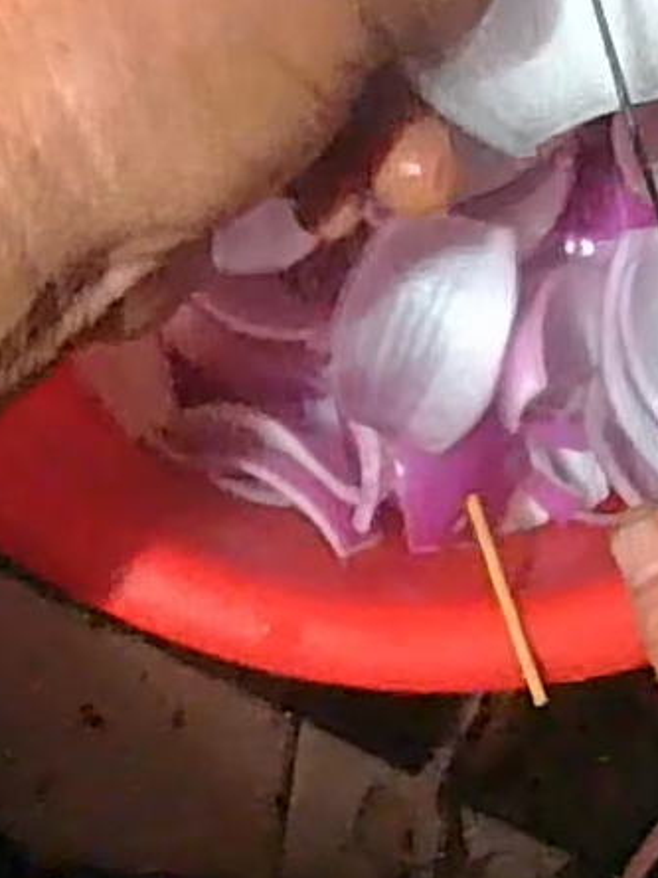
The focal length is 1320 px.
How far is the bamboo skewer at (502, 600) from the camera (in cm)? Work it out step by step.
Endpoints: (469, 495), (542, 706)
Physical size ≈ 5.6 cm
Size in pixels = √((542 − 469)² + (706 − 495)²) = 223 px
Depth = focal length × physical size / size in pixels = 1320 × 5.6 / 223 = 33.1 cm
